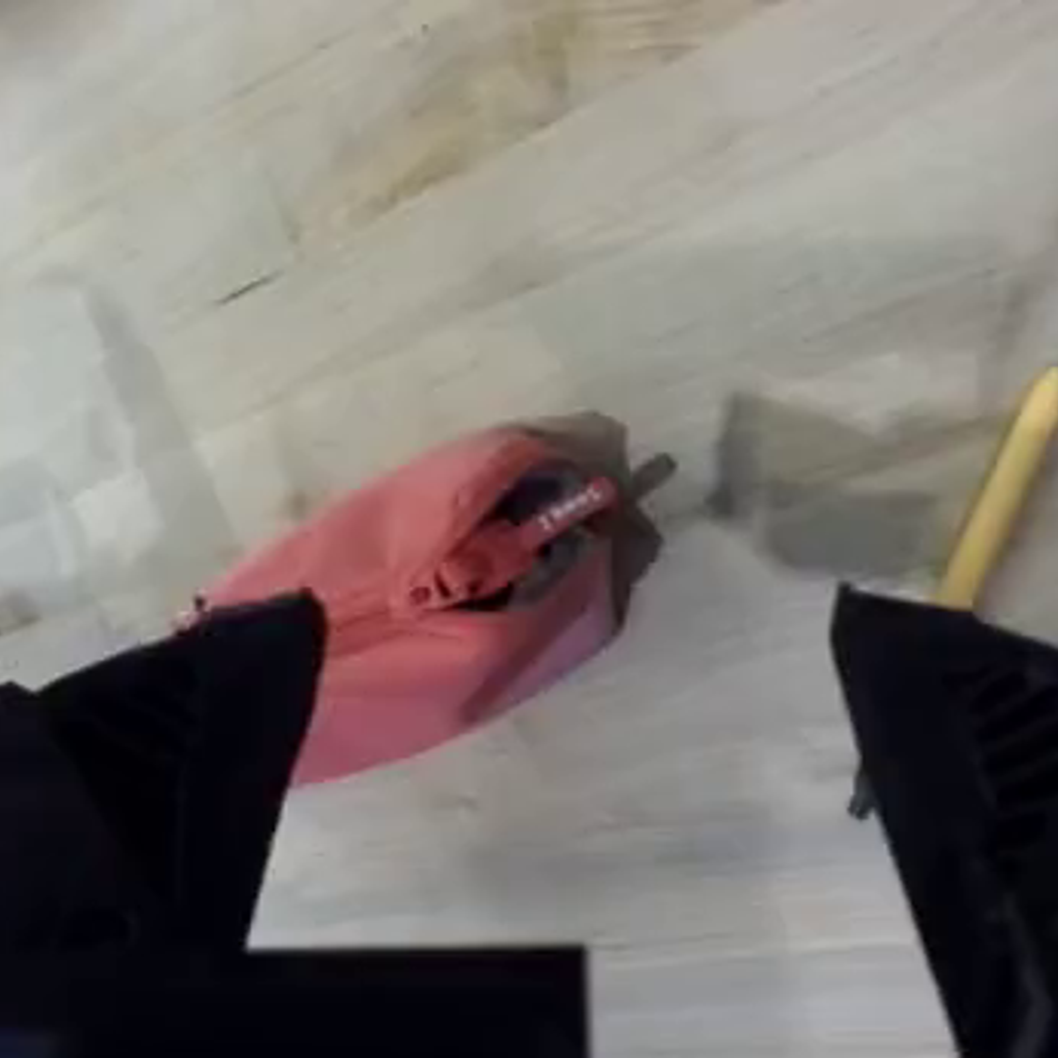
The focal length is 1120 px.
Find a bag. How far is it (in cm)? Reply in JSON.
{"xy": [451, 564], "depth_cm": 30.8}
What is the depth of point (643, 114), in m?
0.344
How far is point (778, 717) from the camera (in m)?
0.360
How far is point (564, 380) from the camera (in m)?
0.373
